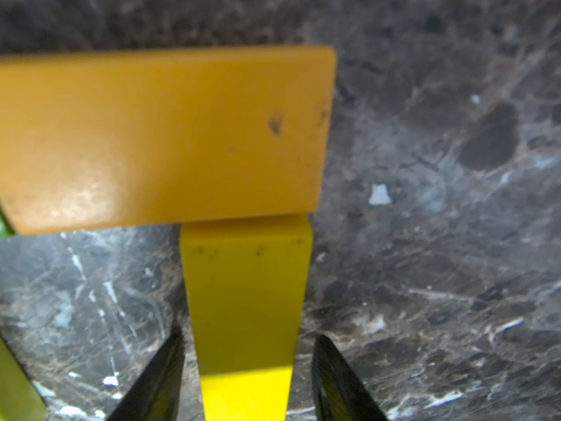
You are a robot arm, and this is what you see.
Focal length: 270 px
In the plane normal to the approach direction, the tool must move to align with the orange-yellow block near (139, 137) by 19mm left and 75mm up.
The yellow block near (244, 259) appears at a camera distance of 62mm.
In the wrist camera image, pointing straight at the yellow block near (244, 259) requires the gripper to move up.
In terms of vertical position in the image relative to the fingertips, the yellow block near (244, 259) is further up.
